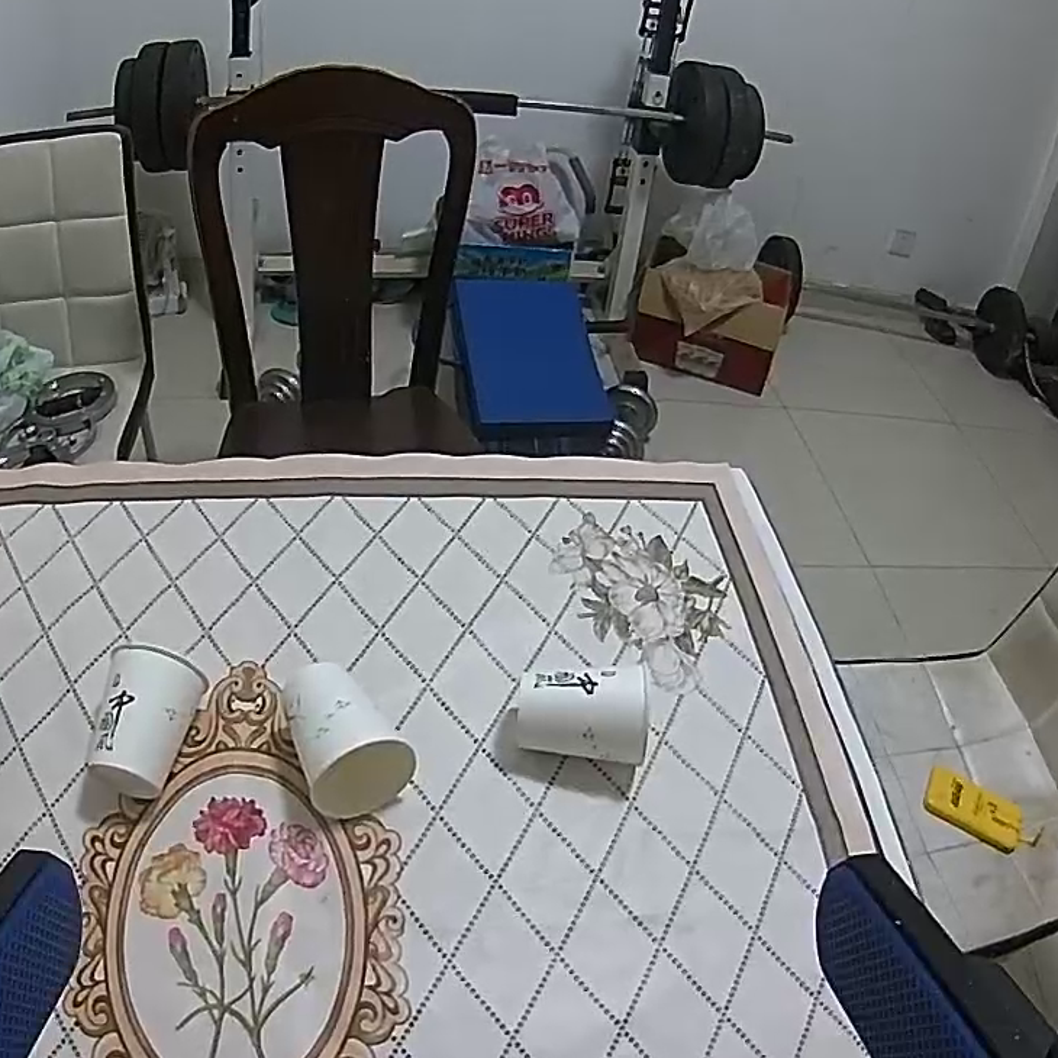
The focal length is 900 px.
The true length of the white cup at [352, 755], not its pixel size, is 10.2 centimeters.
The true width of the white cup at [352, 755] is 6.3 centimeters.
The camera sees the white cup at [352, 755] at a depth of 54.1 centimeters.
